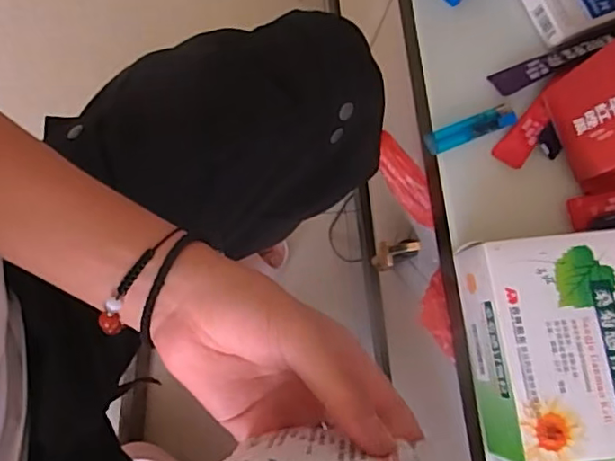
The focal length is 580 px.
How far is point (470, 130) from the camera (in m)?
0.488
